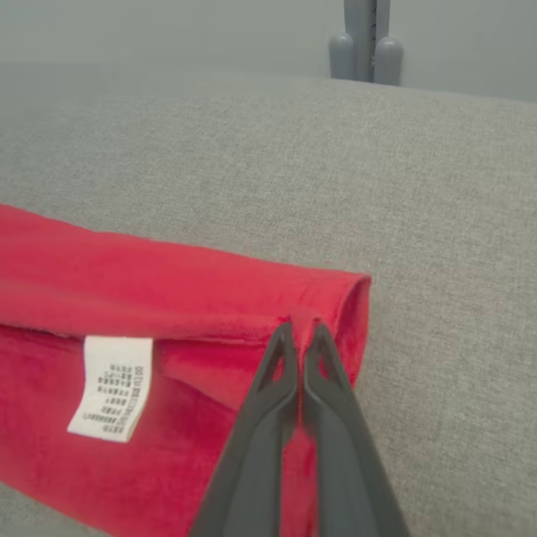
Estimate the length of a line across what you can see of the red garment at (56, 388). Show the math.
Physical size ≈ 12.1 cm
Opposite edges: (29, 495), (97, 233)
Size in pixels = √((97 − 29)² + (495 − 233)²) = 271 px
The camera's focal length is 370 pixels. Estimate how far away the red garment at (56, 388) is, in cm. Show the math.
Distance from the camera = focal length × physical size ÷ size in pixels = 370 × 12.1 ÷ 271 = 16.5 cm
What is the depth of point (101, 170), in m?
0.258
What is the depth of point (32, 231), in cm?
20.3
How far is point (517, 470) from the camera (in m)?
0.137
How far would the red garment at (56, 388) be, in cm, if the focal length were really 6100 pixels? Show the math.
Distance from the camera = focal length × physical size ÷ size in pixels = 6100 × 12.1 ÷ 271 = 272.4 cm
